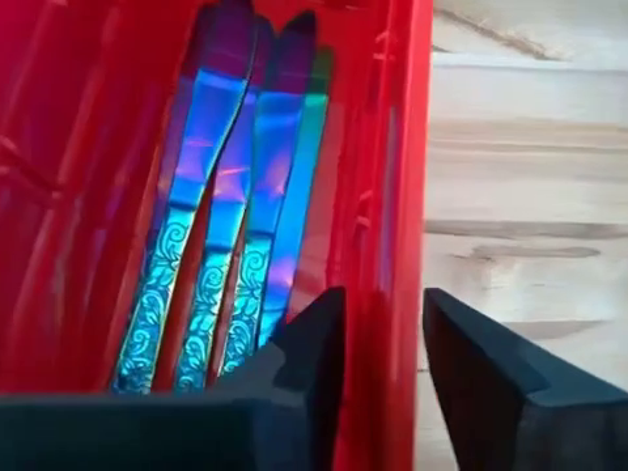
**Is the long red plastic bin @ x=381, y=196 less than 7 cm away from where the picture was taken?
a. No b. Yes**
a

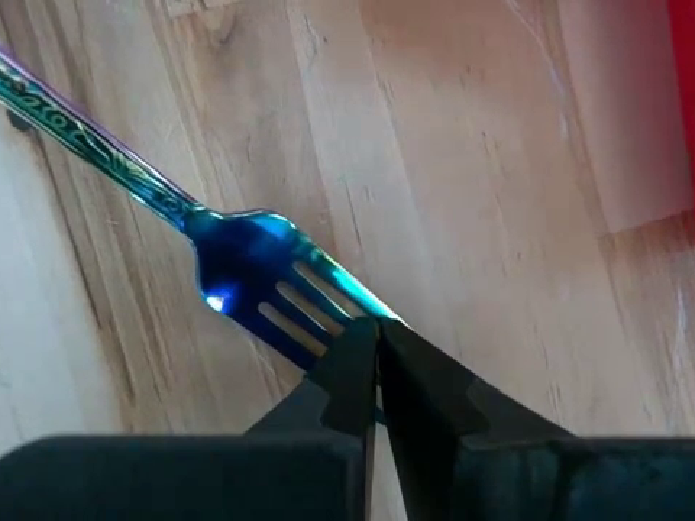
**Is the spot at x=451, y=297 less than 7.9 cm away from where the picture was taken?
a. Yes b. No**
b

